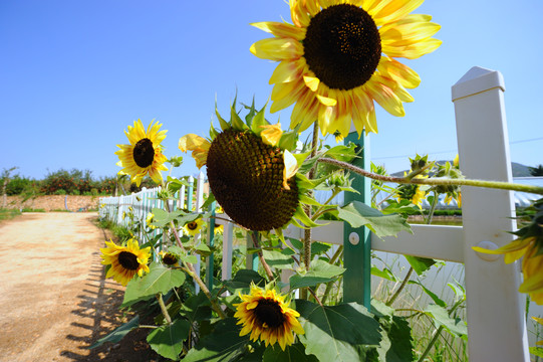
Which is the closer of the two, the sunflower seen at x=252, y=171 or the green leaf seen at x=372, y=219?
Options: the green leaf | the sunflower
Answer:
the sunflower
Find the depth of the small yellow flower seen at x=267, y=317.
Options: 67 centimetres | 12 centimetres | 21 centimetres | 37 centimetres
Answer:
67 centimetres
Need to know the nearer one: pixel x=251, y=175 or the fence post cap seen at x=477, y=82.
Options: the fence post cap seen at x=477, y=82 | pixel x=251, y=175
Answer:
pixel x=251, y=175
